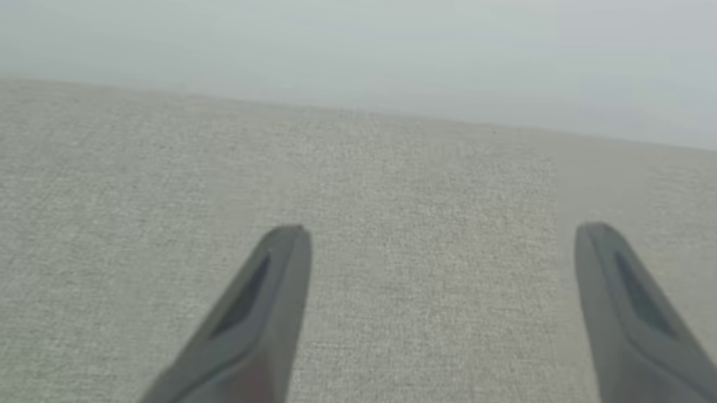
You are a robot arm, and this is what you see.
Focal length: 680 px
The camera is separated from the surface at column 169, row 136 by 42.0 cm.
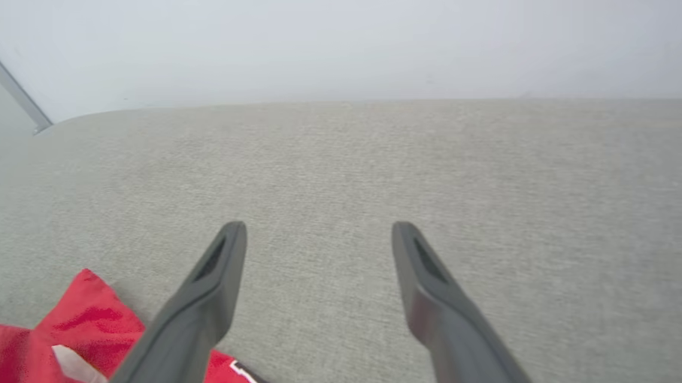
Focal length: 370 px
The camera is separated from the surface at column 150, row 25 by 63.2 cm.
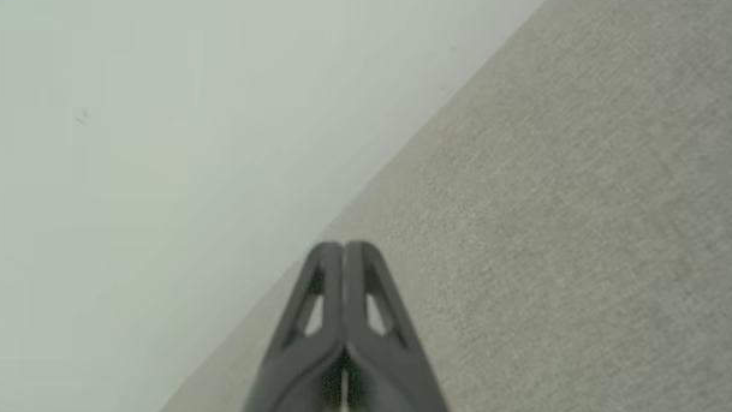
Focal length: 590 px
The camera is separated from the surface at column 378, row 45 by 61.5 cm.
